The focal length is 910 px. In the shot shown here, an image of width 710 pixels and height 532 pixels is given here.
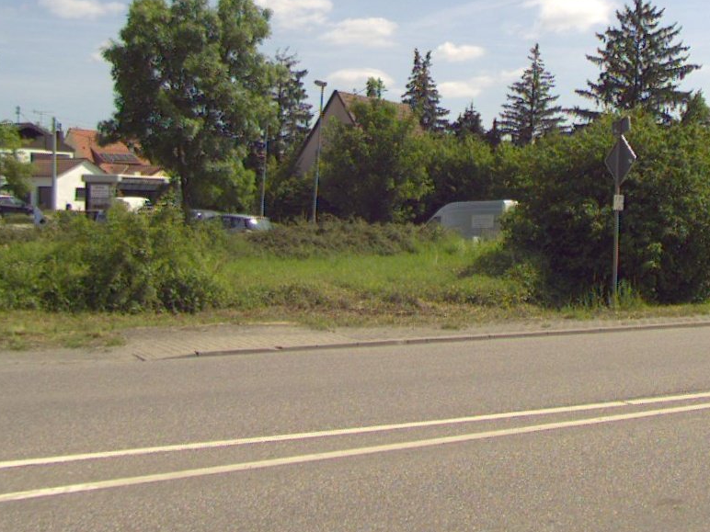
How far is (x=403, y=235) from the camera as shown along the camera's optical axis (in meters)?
33.3

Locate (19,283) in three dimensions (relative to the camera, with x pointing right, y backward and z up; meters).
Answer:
(-5.39, -14.69, -0.26)

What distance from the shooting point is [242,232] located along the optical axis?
94.2 ft

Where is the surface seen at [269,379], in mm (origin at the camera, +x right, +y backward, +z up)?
(-766, -8268, -982)

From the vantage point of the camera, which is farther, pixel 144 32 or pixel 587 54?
pixel 587 54

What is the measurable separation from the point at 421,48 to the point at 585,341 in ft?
210

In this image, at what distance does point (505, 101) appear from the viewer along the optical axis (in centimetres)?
7274

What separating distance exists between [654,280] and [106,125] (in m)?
16.0

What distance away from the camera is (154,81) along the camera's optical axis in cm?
2647

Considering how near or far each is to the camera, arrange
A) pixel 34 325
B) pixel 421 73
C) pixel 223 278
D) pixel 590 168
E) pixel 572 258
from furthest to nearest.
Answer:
pixel 421 73, pixel 590 168, pixel 572 258, pixel 223 278, pixel 34 325

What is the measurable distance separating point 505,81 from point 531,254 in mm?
53373

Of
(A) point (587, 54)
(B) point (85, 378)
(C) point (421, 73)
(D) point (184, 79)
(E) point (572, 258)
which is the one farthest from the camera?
(C) point (421, 73)

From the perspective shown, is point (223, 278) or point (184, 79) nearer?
point (223, 278)

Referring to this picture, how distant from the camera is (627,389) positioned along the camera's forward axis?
8177 mm

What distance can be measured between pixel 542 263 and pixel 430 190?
2970 cm

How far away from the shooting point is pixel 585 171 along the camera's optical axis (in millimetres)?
22638

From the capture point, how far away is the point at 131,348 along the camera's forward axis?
9.85m

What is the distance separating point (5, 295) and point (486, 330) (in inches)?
303

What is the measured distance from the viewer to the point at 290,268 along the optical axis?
20.5 metres

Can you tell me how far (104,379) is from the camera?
8.08 metres

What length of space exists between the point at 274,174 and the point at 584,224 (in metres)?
40.9

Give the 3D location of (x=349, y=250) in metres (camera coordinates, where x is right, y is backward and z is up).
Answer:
(-0.18, -29.50, 0.49)

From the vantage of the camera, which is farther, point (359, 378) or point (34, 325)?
point (34, 325)
